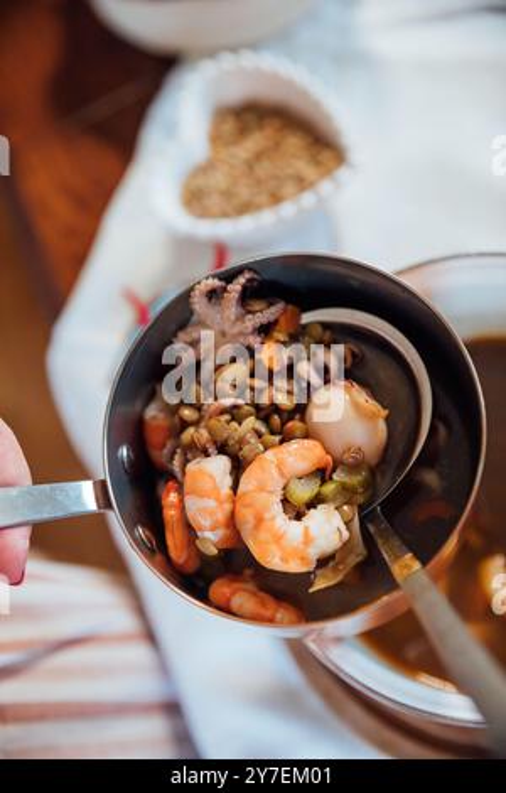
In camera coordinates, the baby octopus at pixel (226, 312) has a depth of fifty-two centimetres.
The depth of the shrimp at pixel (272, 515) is forty-nine centimetres.
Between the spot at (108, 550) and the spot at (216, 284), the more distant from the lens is the spot at (108, 550).
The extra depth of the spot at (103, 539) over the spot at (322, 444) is fifteen centimetres.
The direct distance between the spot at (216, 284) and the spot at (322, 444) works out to seven centimetres.
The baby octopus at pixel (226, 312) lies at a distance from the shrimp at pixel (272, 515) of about eight centimetres.
